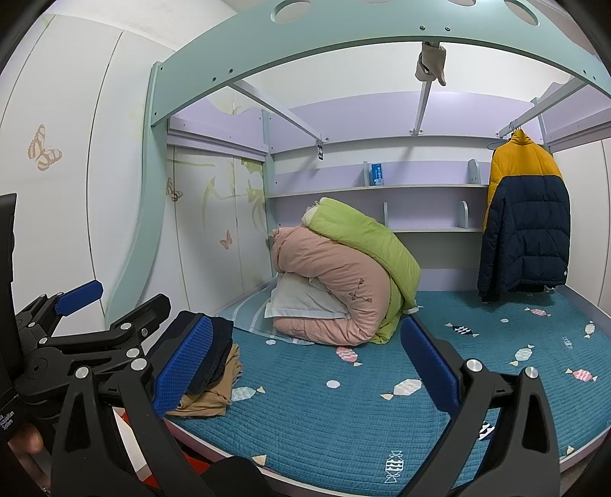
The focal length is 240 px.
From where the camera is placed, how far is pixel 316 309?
0.920m

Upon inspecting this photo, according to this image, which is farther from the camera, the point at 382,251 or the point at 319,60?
the point at 319,60

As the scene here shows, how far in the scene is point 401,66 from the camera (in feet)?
3.424

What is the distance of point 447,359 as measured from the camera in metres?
0.075

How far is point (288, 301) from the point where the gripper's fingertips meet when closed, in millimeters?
844

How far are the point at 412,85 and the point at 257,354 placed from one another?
5.405ft

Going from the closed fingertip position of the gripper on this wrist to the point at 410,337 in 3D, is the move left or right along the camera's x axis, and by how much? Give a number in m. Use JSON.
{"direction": "right", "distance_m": 0.052}

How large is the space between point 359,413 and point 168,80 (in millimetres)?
1249

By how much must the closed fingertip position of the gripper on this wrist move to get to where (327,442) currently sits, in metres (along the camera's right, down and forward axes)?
(0.054, 0.440, 0.311)

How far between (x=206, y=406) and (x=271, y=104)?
39.47 inches

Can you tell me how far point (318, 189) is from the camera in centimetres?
136.7

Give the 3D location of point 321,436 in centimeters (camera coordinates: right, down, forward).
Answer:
(4.1, 47.4, 46.2)

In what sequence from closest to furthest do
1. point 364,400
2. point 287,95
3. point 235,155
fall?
point 364,400, point 235,155, point 287,95

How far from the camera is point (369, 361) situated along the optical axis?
0.761 m

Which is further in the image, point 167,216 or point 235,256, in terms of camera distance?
point 235,256

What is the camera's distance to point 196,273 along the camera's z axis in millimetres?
973

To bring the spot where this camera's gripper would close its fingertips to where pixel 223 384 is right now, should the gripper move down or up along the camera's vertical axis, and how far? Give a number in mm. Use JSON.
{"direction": "down", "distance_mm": 344}

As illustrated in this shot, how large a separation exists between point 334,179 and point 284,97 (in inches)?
27.99

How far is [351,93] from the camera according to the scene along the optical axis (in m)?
1.217

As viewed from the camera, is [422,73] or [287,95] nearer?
[422,73]

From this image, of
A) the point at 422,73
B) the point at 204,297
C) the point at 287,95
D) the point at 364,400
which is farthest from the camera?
the point at 287,95

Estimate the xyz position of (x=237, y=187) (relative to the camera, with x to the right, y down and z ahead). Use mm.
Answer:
(-372, -344, 1237)

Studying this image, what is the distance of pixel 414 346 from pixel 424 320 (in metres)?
1.035

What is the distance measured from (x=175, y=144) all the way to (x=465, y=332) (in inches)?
56.88

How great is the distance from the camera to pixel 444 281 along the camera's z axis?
1226 mm

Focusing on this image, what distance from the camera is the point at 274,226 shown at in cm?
153.8

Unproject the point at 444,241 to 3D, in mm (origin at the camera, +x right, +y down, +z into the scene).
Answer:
(804, -46, 1190)
